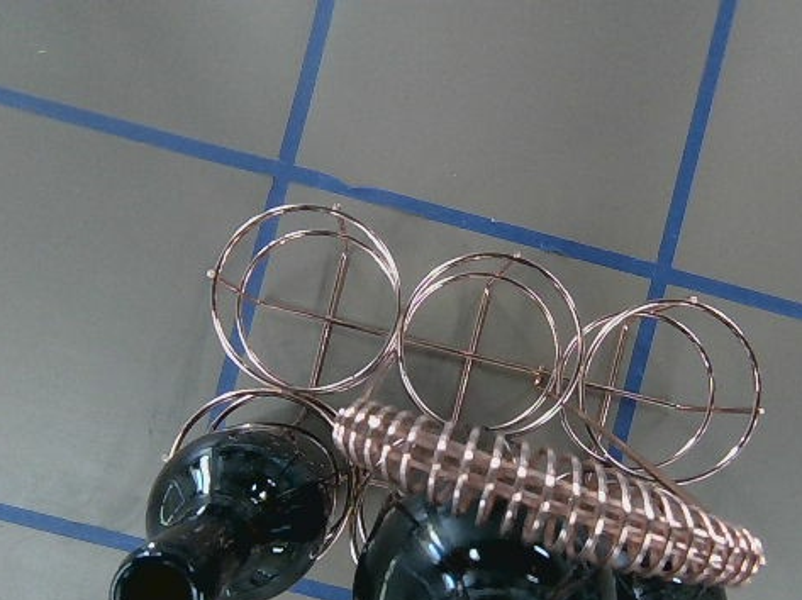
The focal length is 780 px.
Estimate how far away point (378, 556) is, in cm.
20.6
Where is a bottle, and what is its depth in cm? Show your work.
Location: (241, 500)
Edge pixels: (147, 501), (308, 570)
Size in the image = sqrt((308 - 147)^2 + (570 - 501)^2) = 175 px
True size ≈ 6.9 cm
Distance = focal length * true size / size in the image = 780 * 6.9 / 175 = 30.8 cm
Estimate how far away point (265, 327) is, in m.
0.47
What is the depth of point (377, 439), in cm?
15.5
